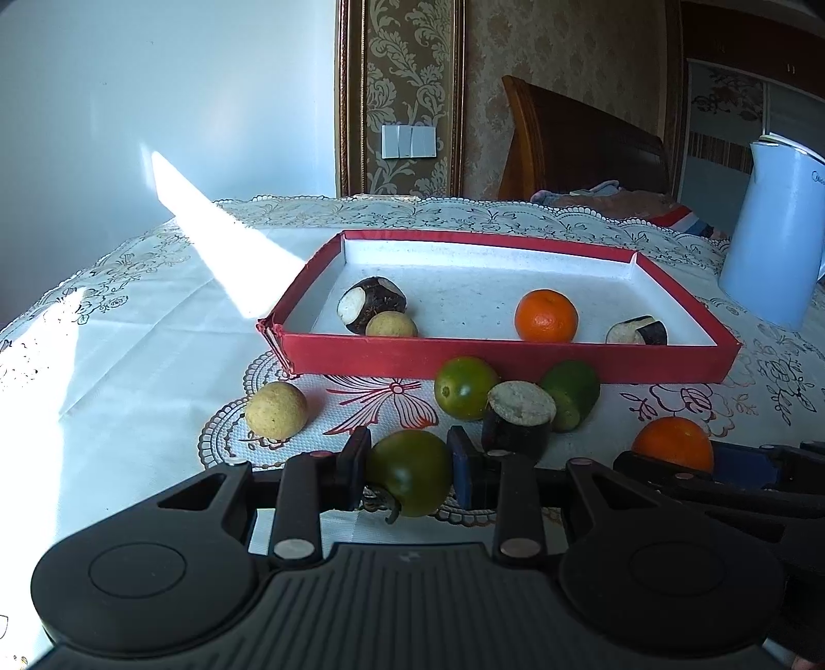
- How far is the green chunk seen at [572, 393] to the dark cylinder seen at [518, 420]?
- 4.0 centimeters
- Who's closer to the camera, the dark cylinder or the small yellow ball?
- The dark cylinder
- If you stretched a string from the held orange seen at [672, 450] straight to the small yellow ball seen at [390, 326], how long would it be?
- 16.6 centimeters
